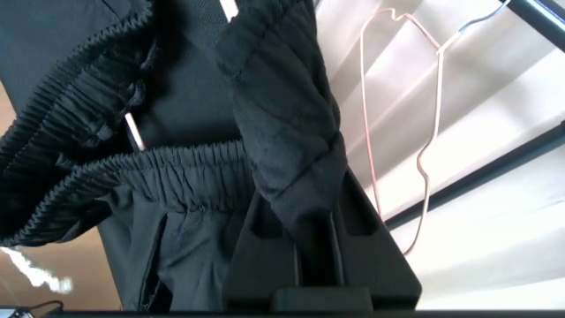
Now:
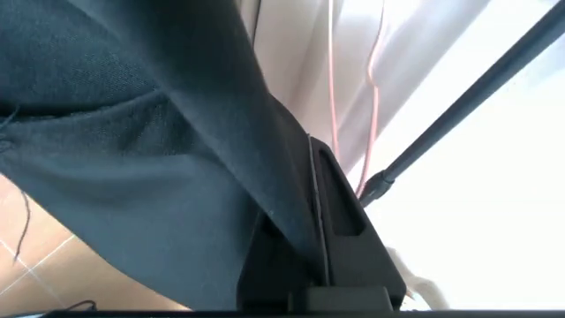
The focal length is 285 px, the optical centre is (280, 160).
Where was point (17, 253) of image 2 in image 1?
out of view
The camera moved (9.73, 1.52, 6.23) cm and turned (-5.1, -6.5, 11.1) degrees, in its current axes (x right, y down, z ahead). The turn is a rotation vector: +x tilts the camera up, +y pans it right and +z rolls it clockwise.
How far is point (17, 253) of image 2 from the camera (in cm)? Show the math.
Same point in image 1: out of view, so can't triangulate
Depth by eye ≈ 99.5 cm
